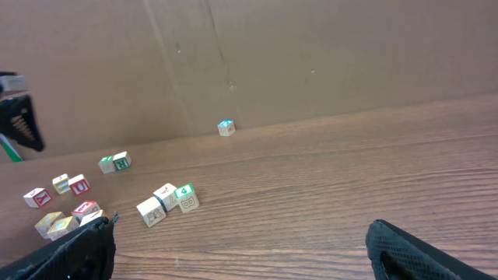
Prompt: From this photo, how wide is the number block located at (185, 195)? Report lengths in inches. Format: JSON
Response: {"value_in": 1.1}

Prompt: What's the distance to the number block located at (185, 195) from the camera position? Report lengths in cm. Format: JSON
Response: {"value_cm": 39.5}

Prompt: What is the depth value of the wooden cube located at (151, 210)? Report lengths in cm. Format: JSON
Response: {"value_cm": 38.3}

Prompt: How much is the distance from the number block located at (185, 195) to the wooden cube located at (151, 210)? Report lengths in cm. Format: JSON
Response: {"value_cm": 5.5}

